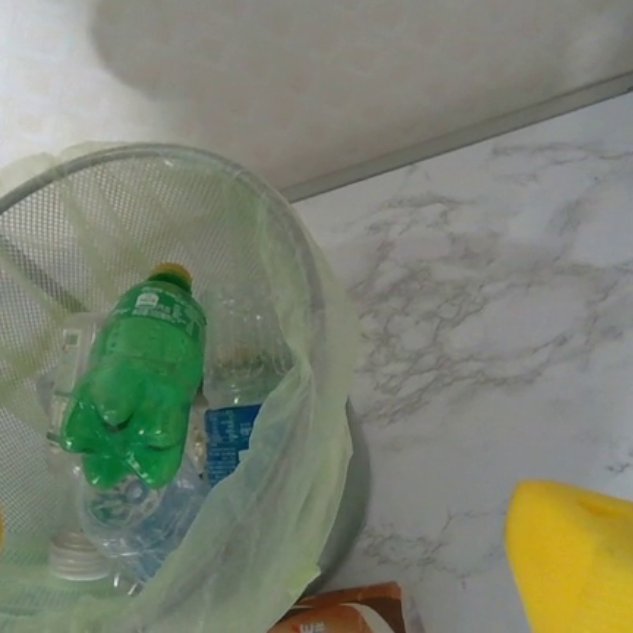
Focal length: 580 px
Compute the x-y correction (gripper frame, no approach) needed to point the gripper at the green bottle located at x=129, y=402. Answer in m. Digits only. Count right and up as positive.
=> (-0.054, -0.080)
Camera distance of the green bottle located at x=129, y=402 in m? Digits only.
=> 0.252
